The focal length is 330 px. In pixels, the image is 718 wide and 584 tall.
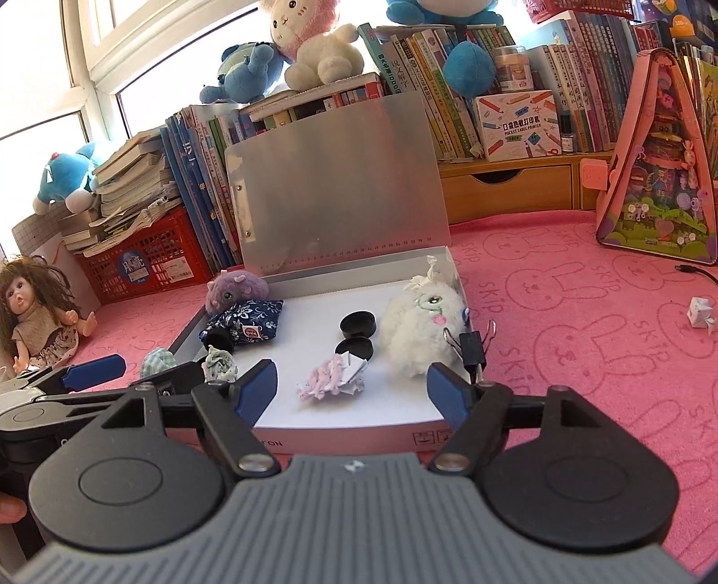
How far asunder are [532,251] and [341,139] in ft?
0.956

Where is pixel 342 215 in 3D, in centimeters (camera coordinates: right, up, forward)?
(-1.8, 9.8, 46.0)

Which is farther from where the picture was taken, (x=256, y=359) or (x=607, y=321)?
(x=256, y=359)

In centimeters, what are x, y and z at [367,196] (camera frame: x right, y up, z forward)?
(1.7, 12.2, 44.3)

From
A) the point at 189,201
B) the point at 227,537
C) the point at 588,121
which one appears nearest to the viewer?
the point at 227,537

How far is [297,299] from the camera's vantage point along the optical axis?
1.305 feet

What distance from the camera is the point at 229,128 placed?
1.521 ft

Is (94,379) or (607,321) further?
(607,321)

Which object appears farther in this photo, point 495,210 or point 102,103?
point 102,103

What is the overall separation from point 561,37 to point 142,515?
591mm

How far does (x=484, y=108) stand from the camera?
1.258 feet

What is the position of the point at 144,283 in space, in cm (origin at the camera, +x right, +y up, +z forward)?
(-42.8, 0.6, 58.5)

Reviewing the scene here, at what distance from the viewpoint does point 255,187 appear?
477 millimetres

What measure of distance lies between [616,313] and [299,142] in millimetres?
446

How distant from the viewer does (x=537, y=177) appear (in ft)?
1.327

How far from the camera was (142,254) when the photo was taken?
0.552 meters

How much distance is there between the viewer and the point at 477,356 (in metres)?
0.204

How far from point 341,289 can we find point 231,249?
0.259 meters

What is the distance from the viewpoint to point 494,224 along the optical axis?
0.434m

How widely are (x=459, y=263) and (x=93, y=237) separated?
0.680m

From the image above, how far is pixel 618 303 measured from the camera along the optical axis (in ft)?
0.801

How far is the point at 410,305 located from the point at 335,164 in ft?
0.868

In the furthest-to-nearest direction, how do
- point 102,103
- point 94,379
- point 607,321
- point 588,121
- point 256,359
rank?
point 102,103 > point 588,121 > point 256,359 > point 607,321 > point 94,379
